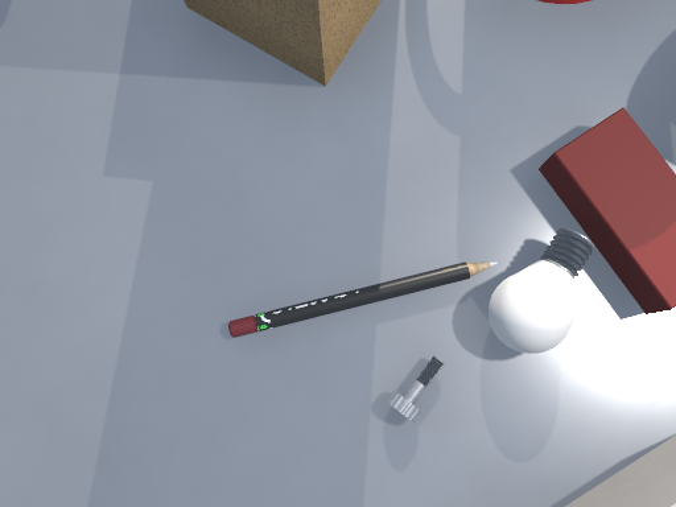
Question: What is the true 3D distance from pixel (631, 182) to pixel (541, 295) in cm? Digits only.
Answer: 6

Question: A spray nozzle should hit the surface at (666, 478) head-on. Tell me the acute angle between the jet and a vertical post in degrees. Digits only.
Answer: 90

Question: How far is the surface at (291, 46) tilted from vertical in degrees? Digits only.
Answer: 0

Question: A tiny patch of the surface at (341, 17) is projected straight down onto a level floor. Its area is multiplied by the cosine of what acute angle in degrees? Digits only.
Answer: 90

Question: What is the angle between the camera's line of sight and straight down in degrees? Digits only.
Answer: 10

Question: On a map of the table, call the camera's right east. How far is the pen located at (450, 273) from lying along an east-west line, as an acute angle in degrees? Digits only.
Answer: 14

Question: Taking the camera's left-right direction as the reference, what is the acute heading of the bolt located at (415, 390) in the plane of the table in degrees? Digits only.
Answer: 52

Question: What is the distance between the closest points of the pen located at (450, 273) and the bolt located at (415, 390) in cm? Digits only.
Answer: 3

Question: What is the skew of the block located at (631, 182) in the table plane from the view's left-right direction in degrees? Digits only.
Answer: 57

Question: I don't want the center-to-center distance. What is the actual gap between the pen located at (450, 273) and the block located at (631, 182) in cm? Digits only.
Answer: 4

